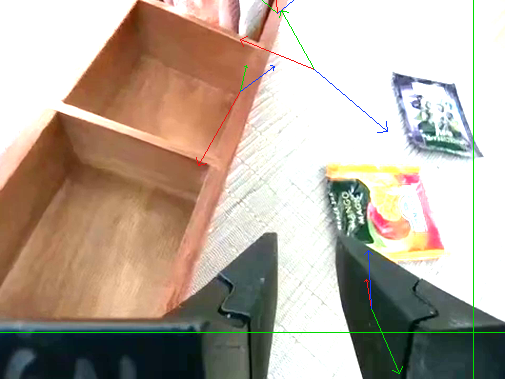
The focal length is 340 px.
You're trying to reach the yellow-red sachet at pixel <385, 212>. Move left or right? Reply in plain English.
The lateral correction needed for the yellow-red sachet at pixel <385, 212> is to the right.
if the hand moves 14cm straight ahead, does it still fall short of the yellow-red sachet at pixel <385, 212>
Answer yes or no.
no
